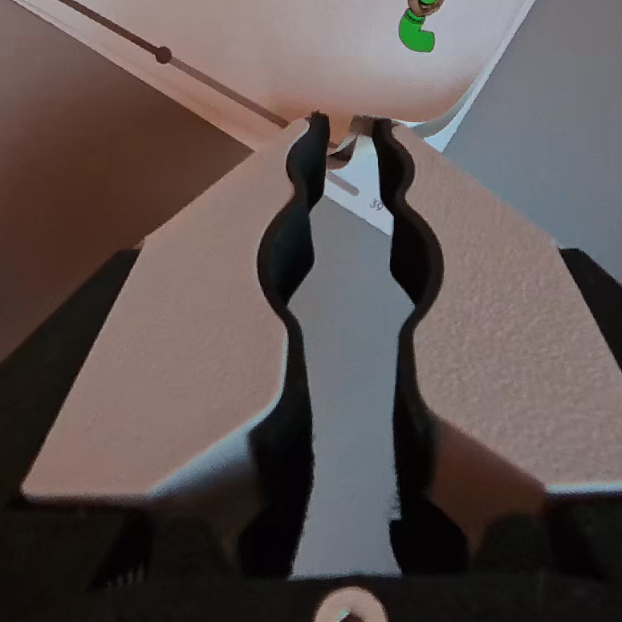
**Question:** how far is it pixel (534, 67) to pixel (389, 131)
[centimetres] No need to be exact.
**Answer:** Roughly 6 centimeters

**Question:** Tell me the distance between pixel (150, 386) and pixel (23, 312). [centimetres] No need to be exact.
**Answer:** Roughly 14 centimeters

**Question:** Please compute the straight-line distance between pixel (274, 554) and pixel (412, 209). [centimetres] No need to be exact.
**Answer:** Roughly 13 centimeters

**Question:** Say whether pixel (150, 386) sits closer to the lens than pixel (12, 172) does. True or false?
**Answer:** True

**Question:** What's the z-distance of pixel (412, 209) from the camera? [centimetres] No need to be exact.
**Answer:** Roughly 10 centimeters

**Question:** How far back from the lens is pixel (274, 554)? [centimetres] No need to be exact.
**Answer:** Roughly 20 centimeters

